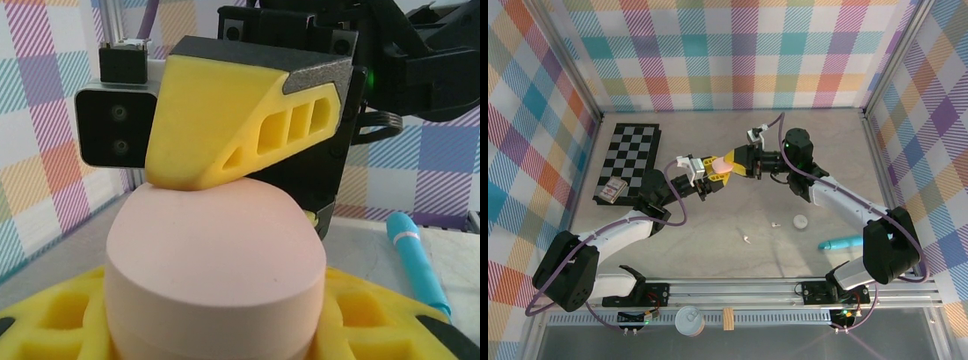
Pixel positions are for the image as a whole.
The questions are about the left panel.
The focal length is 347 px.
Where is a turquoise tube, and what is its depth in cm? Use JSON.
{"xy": [415, 258], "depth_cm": 47.6}
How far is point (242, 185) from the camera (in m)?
0.080
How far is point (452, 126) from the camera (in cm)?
61.2
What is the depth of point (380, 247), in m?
0.561
